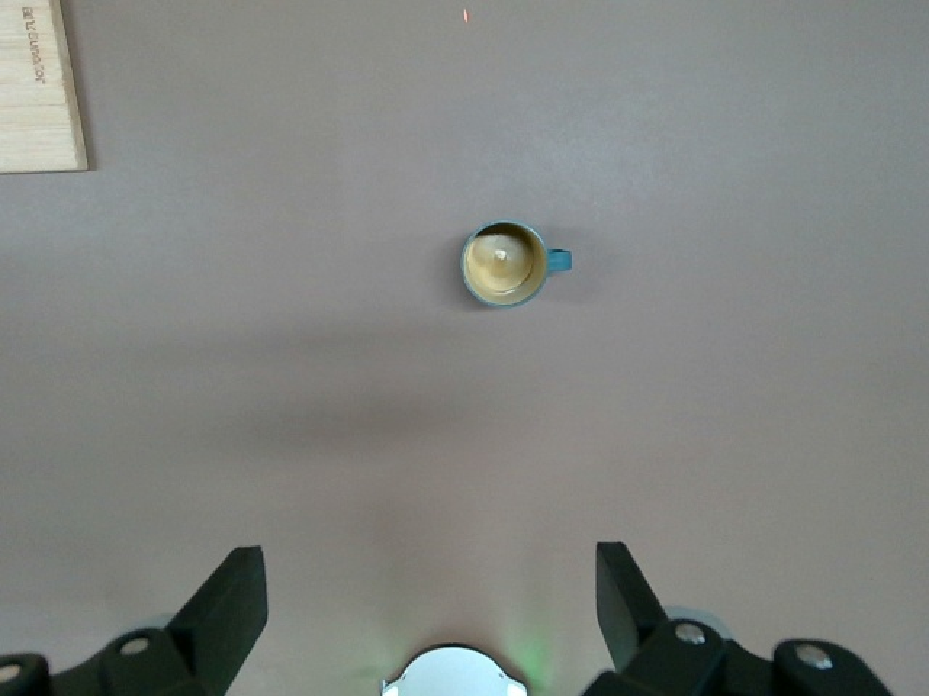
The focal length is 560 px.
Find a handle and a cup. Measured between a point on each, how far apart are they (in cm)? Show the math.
Handle: pixel (559, 257), depth ≈ 59.1 cm
Cup: pixel (508, 261), depth ≈ 61.3 cm
Gap across the image ≈ 5.2 cm
Depth gap = 61.3 - 59.1 = 2.2 cm
Total distance = √(gap across the image² + depth gap²) = √(5.2² + 2.2²) = 5.6 cm
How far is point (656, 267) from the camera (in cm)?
61.3
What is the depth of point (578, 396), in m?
0.647
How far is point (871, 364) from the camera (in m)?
0.628
